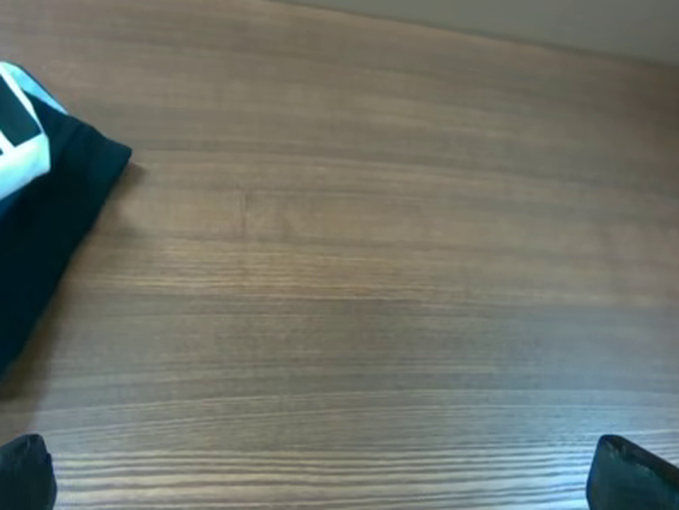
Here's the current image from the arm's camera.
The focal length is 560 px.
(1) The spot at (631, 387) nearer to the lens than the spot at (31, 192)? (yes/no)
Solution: no
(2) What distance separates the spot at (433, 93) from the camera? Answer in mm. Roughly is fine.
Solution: The spot at (433, 93) sits about 625 mm away.
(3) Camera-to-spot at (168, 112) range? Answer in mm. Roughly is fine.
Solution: 511 mm, roughly.
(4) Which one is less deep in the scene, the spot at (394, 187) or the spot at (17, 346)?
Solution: the spot at (17, 346)
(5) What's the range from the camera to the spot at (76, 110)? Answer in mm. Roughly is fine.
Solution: Its depth is about 486 mm.
